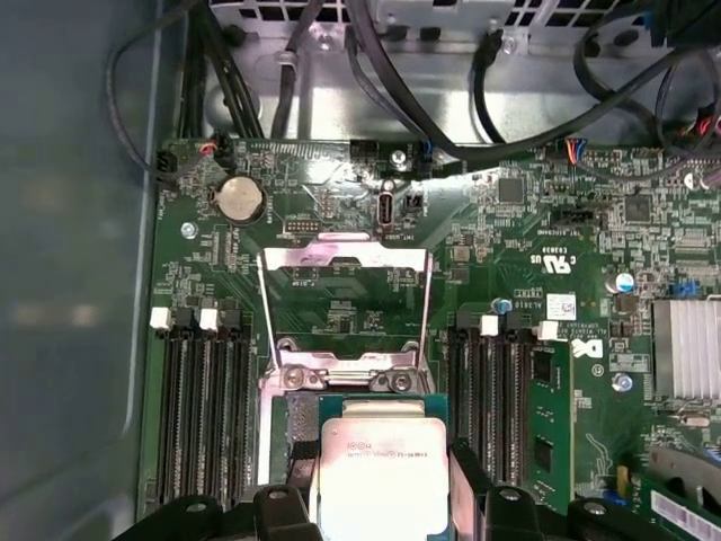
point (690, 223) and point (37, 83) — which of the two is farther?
point (690, 223)

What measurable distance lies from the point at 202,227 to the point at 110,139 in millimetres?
51

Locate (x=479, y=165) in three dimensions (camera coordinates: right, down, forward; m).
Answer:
(0.056, -0.051, 0.206)

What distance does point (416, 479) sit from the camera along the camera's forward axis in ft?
0.480

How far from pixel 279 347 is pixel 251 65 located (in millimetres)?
146

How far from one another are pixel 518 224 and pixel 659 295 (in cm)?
7.0

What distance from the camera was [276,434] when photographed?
19.3 centimetres

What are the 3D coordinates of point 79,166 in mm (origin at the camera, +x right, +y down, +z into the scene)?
(-97, -38, 155)

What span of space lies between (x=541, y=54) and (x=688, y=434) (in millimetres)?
192

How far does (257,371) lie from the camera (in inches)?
7.75

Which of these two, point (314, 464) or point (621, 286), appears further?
point (621, 286)

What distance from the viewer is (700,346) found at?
18.9 cm

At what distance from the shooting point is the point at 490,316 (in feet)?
0.591

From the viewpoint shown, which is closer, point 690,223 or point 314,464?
point 314,464

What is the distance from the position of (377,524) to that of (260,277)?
4.21 inches

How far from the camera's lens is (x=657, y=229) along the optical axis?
0.202m

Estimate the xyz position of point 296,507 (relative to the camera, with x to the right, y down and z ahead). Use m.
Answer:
(-0.014, 0.053, 0.101)

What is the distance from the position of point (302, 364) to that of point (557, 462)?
0.351 feet

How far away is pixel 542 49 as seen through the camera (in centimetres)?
22.6

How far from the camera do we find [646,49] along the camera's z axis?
0.227m

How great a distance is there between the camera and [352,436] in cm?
15.0
